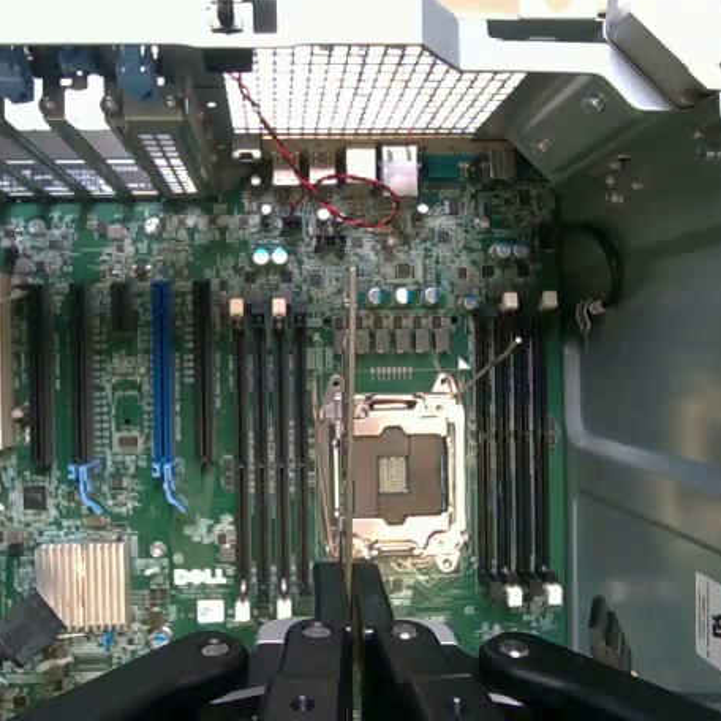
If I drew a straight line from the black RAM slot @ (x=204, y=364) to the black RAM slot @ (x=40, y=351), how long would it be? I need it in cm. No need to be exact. The distance from the black RAM slot @ (x=204, y=364) to the black RAM slot @ (x=40, y=351) is 8 cm.
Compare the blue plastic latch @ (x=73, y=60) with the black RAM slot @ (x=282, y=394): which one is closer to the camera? Between the blue plastic latch @ (x=73, y=60) and the black RAM slot @ (x=282, y=394), the one that comes first in depth is the blue plastic latch.
